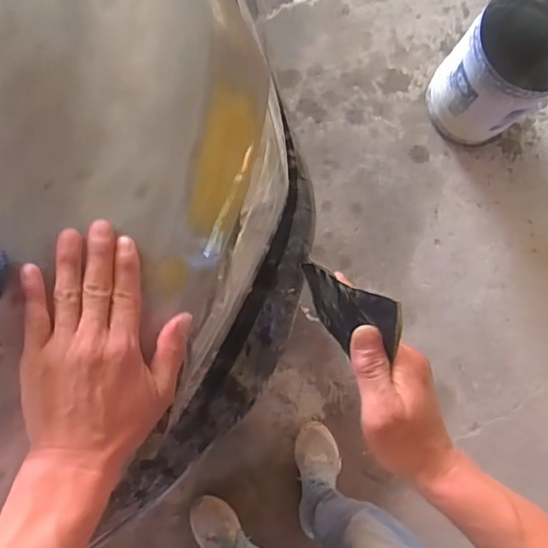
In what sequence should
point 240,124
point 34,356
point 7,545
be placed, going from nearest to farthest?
point 7,545, point 34,356, point 240,124

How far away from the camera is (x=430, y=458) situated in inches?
14.25

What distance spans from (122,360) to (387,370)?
19.7 cm

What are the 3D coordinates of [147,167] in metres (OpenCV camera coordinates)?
(-0.103, -0.087, 0.409)

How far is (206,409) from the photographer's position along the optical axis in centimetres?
75.5

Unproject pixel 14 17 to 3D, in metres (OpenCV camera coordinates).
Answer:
(-0.191, -0.189, 0.378)

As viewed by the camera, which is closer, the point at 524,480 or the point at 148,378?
the point at 148,378

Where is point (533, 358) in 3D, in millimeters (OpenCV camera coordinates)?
(803, 262, 1472)

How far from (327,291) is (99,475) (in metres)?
0.224

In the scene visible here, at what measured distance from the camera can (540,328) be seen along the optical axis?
1.479 meters

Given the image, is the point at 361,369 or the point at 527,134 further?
the point at 527,134

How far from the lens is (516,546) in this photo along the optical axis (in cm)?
33.7

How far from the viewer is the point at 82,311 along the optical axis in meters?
0.376

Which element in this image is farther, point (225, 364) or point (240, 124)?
point (225, 364)

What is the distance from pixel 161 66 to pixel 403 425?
346 mm

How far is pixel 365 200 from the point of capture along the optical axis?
146.9 cm

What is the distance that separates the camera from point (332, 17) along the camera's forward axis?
152.5cm

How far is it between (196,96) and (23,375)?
0.854 ft

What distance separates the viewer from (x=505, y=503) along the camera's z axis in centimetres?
34.8

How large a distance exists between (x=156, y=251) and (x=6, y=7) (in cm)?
20.6

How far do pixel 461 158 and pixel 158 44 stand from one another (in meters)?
1.313

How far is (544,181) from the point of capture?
1531 millimetres

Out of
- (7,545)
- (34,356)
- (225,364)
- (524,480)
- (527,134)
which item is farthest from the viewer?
(527,134)
